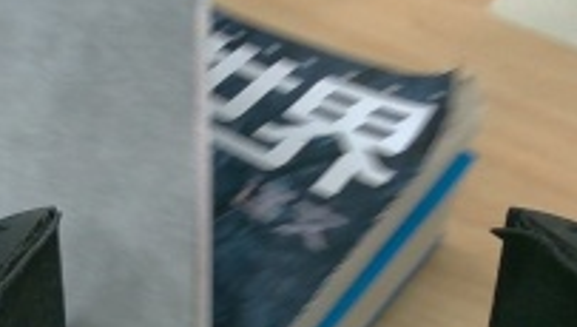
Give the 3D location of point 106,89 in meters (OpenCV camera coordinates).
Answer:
(-0.037, -0.015, 0.124)

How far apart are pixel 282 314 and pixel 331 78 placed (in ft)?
0.28

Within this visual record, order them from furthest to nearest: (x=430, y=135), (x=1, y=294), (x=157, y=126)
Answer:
(x=430, y=135) > (x=157, y=126) > (x=1, y=294)

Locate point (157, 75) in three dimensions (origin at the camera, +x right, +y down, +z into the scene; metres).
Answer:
(-0.027, -0.018, 0.126)

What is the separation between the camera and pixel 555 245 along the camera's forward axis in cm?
8.4

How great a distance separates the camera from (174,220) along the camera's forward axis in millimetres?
100

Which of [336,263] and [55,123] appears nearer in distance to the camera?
[55,123]

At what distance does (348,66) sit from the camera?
19.4 centimetres

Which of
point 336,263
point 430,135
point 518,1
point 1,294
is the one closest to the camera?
point 1,294

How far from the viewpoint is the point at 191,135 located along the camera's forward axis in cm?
11.3

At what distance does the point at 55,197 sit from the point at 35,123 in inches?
0.86

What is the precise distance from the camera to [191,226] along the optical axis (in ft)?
0.33

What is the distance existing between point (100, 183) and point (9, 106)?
3.4cm

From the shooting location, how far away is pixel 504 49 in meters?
0.28

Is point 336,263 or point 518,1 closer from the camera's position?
point 336,263

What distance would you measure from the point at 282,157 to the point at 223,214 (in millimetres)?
25

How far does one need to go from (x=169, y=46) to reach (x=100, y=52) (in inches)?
0.59

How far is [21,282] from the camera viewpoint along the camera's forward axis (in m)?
0.07

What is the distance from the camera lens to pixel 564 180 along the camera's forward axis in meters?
0.23

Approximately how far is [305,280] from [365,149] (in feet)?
0.15

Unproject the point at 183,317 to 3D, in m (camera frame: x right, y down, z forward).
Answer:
(-0.016, 0.023, 0.091)

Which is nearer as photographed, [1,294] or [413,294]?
[1,294]

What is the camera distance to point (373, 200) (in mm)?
154
